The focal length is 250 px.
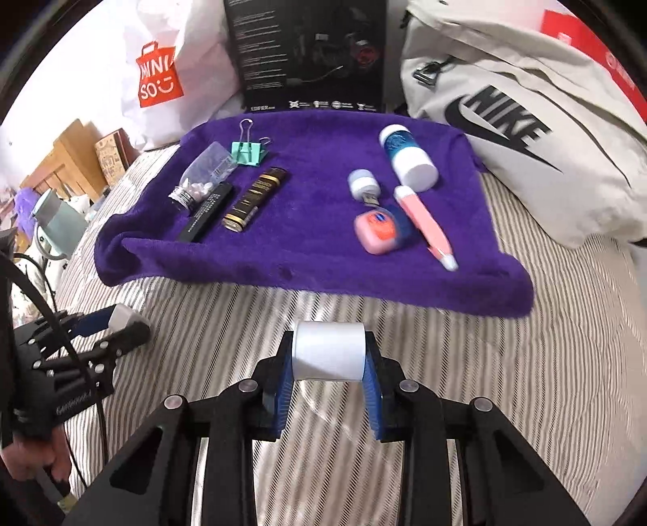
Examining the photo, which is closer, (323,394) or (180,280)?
(323,394)

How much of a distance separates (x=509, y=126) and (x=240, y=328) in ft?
1.004

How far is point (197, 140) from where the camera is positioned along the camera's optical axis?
25.7cm

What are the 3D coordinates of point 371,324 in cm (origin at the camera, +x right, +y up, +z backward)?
(2.9, -3.3, -16.5)

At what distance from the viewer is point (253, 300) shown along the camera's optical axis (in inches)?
7.08

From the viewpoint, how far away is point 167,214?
0.222m

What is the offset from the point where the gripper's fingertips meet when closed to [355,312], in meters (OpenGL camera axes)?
(0.017, 0.011, -0.041)

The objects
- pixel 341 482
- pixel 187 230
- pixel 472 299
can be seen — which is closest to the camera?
pixel 341 482

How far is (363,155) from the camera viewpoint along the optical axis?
24.7cm

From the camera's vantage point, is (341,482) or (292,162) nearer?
(341,482)

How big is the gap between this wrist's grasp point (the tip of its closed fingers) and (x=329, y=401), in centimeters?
4.4

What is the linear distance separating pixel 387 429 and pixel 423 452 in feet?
0.051

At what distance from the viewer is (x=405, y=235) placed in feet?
0.571

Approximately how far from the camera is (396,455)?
4.78 inches

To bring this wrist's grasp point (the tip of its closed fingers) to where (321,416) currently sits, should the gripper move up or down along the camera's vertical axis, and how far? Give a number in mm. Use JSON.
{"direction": "down", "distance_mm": 51}

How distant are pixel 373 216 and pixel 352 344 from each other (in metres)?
0.112

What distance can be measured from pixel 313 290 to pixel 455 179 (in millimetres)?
174

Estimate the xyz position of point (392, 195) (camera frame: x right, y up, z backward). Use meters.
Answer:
(0.059, 0.073, -0.215)

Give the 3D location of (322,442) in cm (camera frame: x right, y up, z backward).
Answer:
(-0.4, -10.3, -12.9)

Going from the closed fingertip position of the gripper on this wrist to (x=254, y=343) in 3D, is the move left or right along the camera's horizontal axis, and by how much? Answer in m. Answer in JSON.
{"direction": "left", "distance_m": 0.052}

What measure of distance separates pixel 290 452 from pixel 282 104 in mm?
410

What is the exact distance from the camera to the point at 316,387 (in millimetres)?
148

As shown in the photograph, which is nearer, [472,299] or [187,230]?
[472,299]

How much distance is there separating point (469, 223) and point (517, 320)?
8.9 cm

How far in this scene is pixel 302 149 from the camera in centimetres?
25.9

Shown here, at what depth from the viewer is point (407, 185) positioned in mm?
207

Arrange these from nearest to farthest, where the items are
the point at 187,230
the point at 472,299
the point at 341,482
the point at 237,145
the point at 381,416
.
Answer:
the point at 381,416, the point at 341,482, the point at 472,299, the point at 187,230, the point at 237,145
